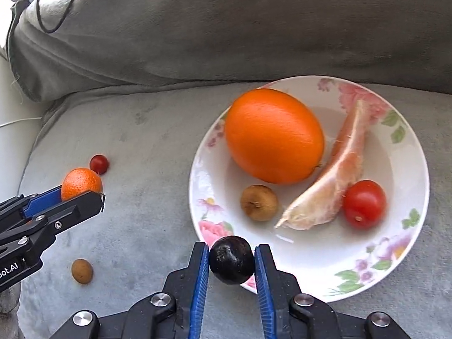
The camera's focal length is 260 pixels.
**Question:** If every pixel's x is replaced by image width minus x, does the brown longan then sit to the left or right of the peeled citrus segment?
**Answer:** Right

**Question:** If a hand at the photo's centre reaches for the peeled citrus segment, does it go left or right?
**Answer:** Right

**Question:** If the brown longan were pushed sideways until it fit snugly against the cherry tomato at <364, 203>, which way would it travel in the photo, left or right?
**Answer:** Right

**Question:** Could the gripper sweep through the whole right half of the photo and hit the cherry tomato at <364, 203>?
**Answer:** Yes

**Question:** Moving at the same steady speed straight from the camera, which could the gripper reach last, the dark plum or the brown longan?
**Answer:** The brown longan

